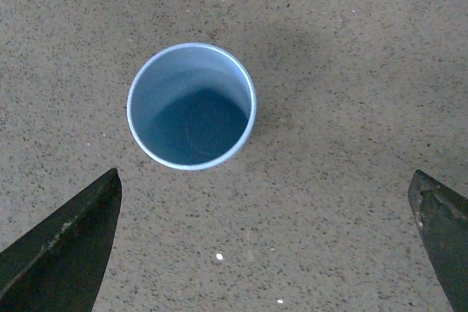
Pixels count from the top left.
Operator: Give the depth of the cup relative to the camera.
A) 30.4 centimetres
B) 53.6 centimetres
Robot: A
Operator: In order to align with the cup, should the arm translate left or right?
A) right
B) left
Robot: B
